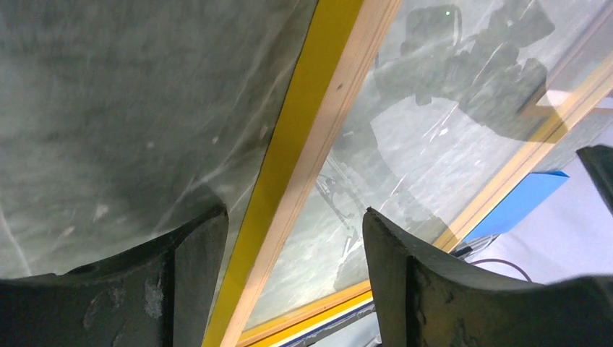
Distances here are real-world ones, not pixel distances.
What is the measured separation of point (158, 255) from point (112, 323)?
2.4cm

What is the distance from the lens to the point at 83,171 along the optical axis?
100 millimetres

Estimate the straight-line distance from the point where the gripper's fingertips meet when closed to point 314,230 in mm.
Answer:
72

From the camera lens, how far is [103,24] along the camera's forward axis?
77 mm

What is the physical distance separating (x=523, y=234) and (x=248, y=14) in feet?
2.845

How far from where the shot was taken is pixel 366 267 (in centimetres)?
34.4

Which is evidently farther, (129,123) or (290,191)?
(290,191)

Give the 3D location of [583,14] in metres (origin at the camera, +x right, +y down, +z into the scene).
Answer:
(0.187, -0.109, 0.208)

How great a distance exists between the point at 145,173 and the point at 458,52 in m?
0.162

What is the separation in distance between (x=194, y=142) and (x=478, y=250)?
0.756 m

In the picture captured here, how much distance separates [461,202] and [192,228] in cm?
35.0

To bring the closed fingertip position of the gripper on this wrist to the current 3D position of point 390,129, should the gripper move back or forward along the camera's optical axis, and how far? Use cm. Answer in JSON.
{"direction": "forward", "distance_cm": 3.1}

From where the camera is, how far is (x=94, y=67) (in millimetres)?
82

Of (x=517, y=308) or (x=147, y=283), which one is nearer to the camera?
(x=517, y=308)

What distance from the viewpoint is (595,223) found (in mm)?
640

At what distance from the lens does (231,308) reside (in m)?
0.201

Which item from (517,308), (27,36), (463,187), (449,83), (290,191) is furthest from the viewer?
(463,187)

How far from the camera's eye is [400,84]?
0.514 ft

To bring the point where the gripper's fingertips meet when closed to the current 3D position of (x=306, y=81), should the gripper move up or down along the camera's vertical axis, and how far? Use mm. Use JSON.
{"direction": "up", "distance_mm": 53}

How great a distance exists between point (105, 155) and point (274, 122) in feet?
0.202

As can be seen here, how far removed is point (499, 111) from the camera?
0.246 m

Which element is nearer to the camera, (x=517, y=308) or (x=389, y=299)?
(x=517, y=308)

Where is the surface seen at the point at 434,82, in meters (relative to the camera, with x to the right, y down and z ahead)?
(0.071, -0.051, 0.171)

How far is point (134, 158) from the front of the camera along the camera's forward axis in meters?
0.107

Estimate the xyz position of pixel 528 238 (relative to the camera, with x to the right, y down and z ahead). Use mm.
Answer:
(531, 149, 735)

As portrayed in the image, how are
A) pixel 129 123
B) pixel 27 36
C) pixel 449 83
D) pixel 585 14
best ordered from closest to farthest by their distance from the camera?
pixel 27 36, pixel 129 123, pixel 449 83, pixel 585 14

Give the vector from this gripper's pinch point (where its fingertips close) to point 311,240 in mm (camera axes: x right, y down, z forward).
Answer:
(11, 29, 76)
